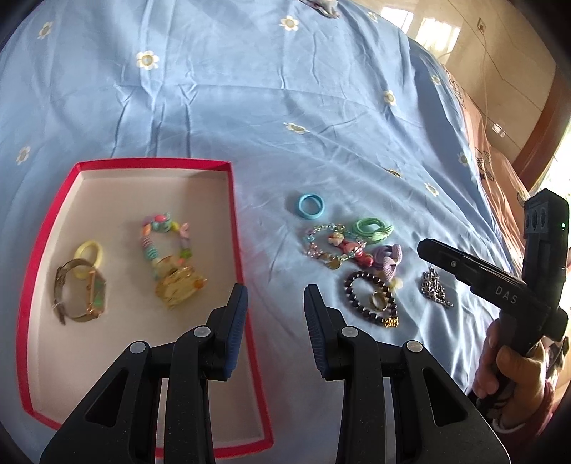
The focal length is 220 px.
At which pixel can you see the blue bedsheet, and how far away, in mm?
(285, 106), 396 mm

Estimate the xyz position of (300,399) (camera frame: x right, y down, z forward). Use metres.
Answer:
(0.020, 0.129, 0.138)

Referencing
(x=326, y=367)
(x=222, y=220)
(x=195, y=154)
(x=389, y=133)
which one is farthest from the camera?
(x=389, y=133)

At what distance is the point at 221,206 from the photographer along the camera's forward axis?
0.235 metres

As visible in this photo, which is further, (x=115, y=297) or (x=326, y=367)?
(x=115, y=297)

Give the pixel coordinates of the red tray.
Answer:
[46, 257]

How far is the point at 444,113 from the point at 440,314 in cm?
66.2

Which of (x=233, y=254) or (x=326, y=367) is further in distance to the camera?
(x=233, y=254)

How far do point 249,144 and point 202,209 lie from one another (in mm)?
136

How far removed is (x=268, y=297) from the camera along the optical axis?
0.621 feet

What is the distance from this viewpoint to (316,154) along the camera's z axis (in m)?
0.337

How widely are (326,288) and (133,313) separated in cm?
17.9

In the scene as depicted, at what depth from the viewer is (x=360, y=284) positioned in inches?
8.65

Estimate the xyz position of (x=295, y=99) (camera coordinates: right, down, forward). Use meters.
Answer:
(0.043, -0.285, 0.399)

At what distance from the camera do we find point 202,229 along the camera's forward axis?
21.3 cm

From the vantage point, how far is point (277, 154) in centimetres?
30.2

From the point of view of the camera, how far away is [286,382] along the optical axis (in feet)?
0.477

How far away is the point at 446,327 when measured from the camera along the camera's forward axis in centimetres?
19.0

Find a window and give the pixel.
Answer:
(428, 26)

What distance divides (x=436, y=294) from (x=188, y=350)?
0.295 meters
